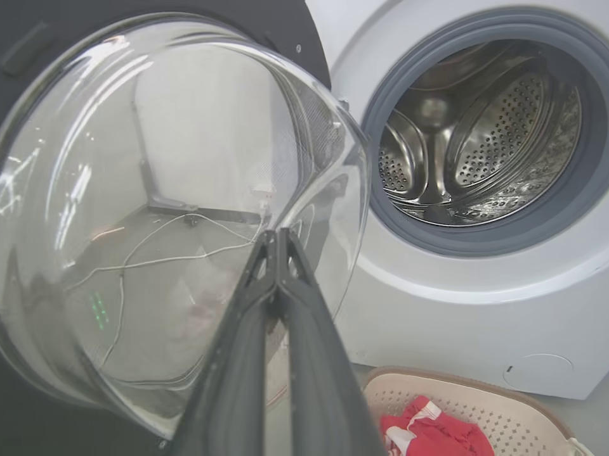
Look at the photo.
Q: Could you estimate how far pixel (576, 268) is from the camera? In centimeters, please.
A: 49.0 centimeters
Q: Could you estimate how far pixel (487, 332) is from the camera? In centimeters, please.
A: 56.4 centimeters
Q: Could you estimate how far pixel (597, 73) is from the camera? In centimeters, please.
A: 36.7 centimeters
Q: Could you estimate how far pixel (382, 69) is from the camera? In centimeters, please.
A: 41.0 centimeters
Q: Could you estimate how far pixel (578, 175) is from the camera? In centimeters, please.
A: 44.7 centimeters
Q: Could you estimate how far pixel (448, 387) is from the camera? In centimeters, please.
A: 51.9 centimeters
